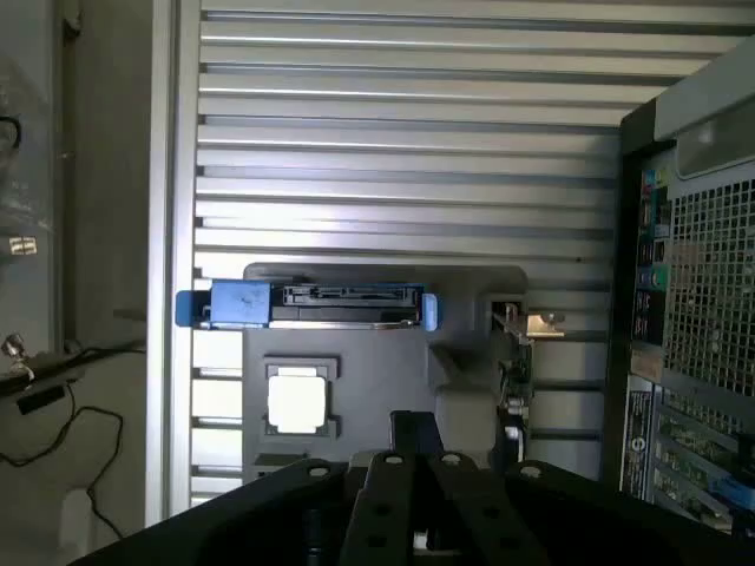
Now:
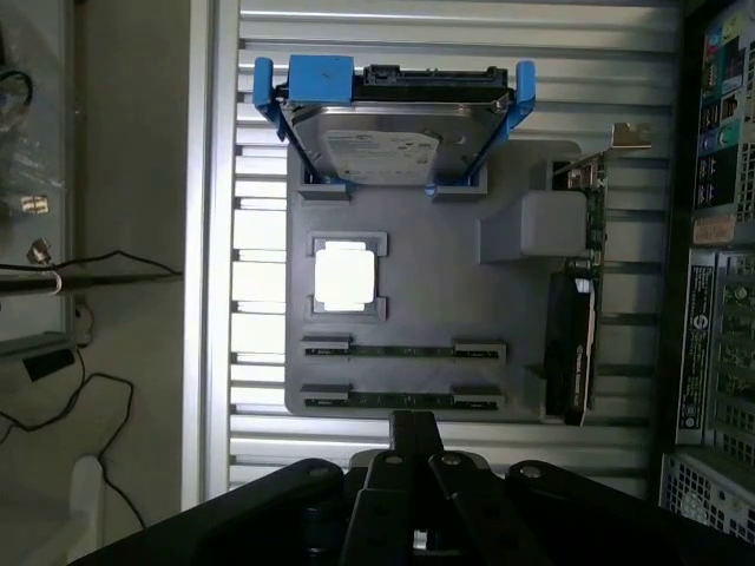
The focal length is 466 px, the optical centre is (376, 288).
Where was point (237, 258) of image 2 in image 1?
[197, 376]
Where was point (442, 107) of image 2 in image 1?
[357, 323]
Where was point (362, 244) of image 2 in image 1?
[313, 371]
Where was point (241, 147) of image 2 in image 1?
[200, 270]
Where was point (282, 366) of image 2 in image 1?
[240, 478]
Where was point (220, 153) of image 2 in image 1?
[179, 275]
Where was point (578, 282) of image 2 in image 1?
[508, 430]
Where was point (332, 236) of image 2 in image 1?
[284, 362]
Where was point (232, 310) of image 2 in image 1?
[193, 425]
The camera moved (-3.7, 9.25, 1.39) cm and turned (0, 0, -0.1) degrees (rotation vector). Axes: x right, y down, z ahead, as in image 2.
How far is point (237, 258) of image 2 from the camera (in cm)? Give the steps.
Same point in image 1: (197, 376)
Lens distortion: small
Corrected for the turn = (197, 376) rotated by (0, 0, 0.1) degrees = (197, 376)
Parallax in y = 376 - 258 = 118 px
Pixels from centre = 376 - 288 = 88 px
Depth = (focal length * move down - pixels from centre * move ahead) / parallax = (466 * 9.25 - 88 * 1.39) / 118 = (4310.5 - 122.32) / 118 = 4188.18 / 118 = 35.5 cm
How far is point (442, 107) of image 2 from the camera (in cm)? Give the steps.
Same point in image 1: (357, 323)
Lens distortion: small
Corrected for the turn = (357, 323) rotated by (0, 0, 0.1) degrees = (357, 323)
Parallax in y = 323 - 107 = 216 px
Pixels from centre = 323 - 288 = 35 px
Depth = (focal length * move down - pixels from centre * move ahead) / parallax = (466 * 9.25 - 35 * 1.39) / 216 = (4310.5 - 48.65) / 216 = 4261.85 / 216 = 19.7 cm
